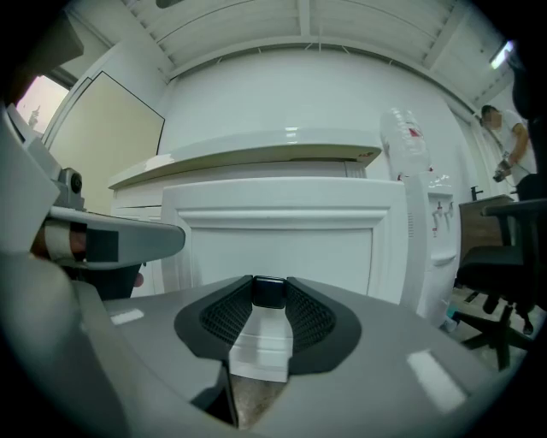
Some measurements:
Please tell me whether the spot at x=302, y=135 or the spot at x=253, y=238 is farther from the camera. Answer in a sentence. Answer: It's the spot at x=302, y=135.
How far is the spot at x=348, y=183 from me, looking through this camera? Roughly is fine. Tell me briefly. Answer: Maybe 123 millimetres.
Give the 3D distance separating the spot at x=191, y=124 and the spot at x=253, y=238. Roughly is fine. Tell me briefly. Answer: Roughly 1367 millimetres.
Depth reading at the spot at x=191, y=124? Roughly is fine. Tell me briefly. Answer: Around 902 millimetres.
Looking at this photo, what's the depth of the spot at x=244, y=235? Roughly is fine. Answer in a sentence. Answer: I'd estimate 127 millimetres.
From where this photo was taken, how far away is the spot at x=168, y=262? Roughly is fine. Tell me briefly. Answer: 127 millimetres.
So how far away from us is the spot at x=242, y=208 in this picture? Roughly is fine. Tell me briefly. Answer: Maybe 130 millimetres.
